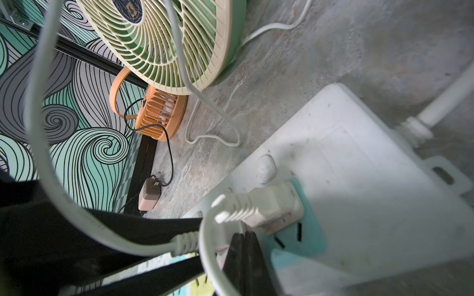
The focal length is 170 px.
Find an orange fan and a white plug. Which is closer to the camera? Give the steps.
Orange fan: pixel (163, 109), depth ≈ 34.5 cm
White plug: pixel (277, 209), depth ≈ 9.4 cm
Comparison: 9.4 < 34.5
Closer to the camera: white plug
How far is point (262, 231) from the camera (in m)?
0.106
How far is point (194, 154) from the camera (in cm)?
27.1
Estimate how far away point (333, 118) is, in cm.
8.9
